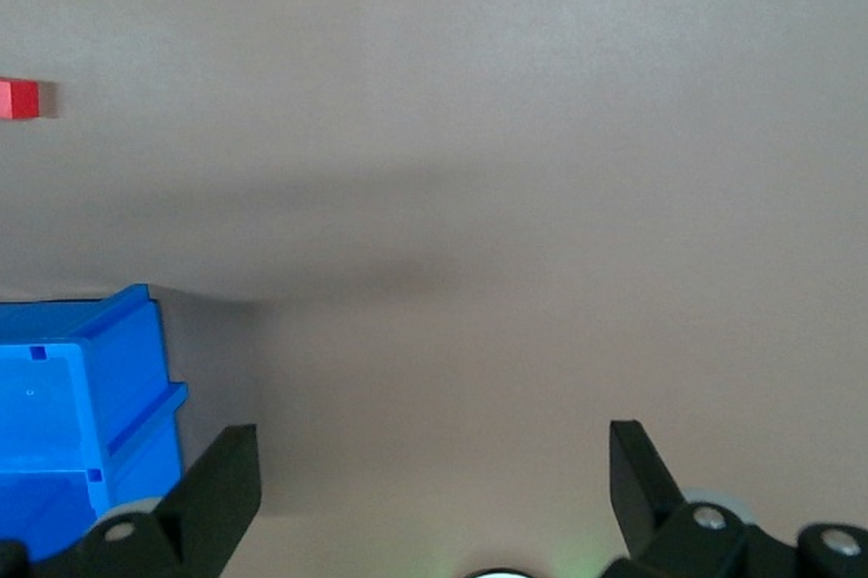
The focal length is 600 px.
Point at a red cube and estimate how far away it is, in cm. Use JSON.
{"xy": [2, 97], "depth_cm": 55.7}
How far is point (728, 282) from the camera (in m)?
0.610
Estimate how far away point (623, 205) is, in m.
0.596
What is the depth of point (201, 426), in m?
0.670
